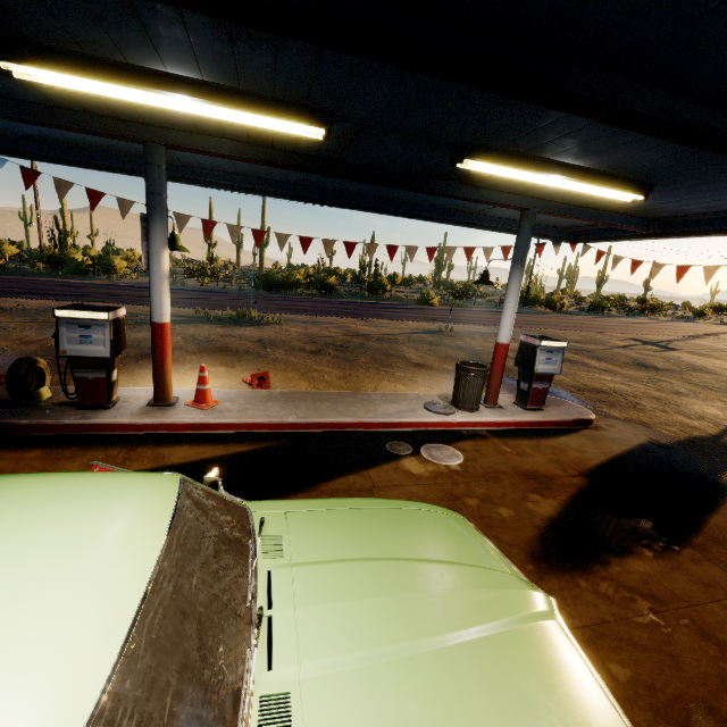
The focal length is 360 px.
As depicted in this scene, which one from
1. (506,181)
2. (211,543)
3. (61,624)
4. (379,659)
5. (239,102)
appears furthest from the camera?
(506,181)

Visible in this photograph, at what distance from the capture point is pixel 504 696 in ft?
5.23

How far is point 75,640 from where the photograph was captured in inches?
46.8

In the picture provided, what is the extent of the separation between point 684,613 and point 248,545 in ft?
13.0

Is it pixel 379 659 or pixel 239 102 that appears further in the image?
pixel 239 102

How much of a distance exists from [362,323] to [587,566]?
531 inches

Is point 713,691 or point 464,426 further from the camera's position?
point 464,426

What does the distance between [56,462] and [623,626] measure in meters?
6.26

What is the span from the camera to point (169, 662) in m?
1.31

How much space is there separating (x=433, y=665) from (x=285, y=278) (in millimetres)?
26996

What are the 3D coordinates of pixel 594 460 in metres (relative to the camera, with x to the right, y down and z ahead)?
(3.92, 1.65, 6.16)

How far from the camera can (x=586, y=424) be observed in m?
7.64

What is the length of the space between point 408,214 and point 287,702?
8622 millimetres

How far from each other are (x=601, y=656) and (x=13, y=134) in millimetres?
10582

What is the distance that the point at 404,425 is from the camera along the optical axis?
6.53 meters

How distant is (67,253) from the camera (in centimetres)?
2564

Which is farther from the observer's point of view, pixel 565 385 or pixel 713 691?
pixel 565 385

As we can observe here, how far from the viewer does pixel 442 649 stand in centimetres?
175

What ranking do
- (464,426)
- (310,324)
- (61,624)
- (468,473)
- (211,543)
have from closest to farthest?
1. (61,624)
2. (211,543)
3. (468,473)
4. (464,426)
5. (310,324)

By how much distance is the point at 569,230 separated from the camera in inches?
381

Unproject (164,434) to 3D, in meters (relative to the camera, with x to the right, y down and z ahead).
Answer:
(-3.00, 1.07, 5.47)

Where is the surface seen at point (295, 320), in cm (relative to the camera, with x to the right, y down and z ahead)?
(-283, -178, 1520)

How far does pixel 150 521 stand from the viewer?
1744 millimetres
